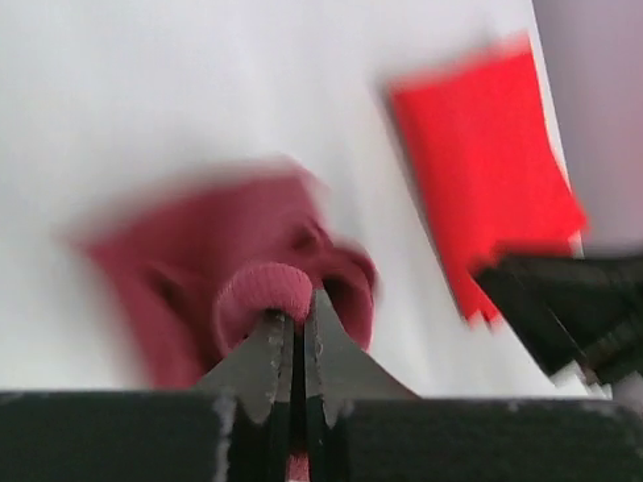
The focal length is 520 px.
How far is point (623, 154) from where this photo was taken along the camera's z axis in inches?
26.41

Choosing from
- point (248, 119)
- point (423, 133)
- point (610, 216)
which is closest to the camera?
point (248, 119)

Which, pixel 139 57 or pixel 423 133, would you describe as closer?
pixel 139 57

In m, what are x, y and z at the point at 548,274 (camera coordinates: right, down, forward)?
(0.126, 0.019, 0.289)

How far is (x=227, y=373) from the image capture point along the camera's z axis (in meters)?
0.086

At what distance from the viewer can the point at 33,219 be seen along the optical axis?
344 mm

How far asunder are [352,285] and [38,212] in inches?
9.63

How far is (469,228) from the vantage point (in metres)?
0.552

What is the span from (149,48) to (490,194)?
38.1cm

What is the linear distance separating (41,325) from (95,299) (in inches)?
1.50

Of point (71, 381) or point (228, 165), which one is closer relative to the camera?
point (71, 381)

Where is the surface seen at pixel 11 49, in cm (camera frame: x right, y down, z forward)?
(-21.6, -13.3, 34.8)

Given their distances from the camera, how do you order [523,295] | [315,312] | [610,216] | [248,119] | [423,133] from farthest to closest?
[610,216], [423,133], [248,119], [523,295], [315,312]

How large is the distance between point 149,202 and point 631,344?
0.326 metres

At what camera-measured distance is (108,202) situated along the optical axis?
0.371m

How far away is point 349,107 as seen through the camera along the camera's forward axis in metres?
0.504

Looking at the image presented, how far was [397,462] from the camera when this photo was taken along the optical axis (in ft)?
0.105

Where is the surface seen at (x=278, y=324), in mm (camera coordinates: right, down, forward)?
(-9, 18, 112)

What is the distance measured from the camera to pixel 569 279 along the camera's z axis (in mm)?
282

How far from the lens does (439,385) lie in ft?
1.728

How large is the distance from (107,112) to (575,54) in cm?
61.2

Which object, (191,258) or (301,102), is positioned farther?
(301,102)

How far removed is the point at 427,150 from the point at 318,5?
179 mm
